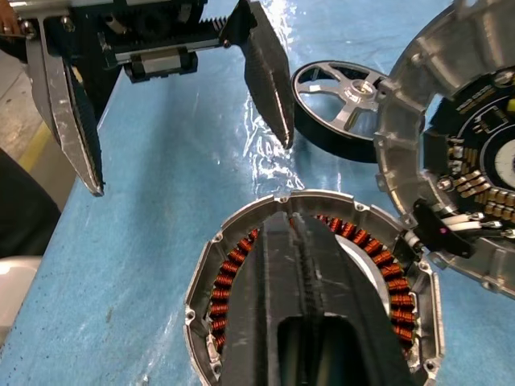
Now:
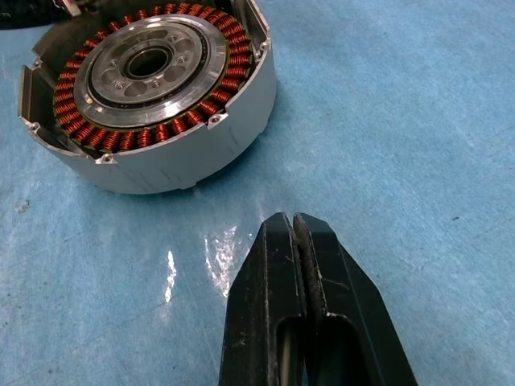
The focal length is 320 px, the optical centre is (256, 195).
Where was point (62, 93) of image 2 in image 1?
[216, 310]
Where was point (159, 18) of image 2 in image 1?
hidden
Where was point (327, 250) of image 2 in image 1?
on the gripper
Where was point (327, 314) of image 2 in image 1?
on the gripper
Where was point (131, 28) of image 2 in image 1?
hidden
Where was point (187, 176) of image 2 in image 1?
out of view
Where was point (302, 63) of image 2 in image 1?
[457, 335]
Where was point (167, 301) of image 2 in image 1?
out of view
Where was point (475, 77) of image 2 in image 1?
out of view
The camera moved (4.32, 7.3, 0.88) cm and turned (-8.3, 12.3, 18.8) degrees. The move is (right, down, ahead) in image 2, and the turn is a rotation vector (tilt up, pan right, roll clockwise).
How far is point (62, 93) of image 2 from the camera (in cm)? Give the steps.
Match in image 1: (216, 310)
Lens distortion: small
Without the rotation = (216, 310) rotated by (8.3, -12.3, -18.8) degrees = (180, 282)
Parallax in y = 282 - 93 = 189 px
Pixels from centre = 282 - 195 = 87 px
Depth = (focal length · move down - pixels from centre · move ahead) / parallax = (320 · 7.3 - 87 · 0.88) / 189 = (2336 - 76.56) / 189 = 2259.44 / 189 = 12.0 cm
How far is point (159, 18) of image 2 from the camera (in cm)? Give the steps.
Match in image 1: hidden, so can't triangulate
Depth by eye ≈ 12.6 cm
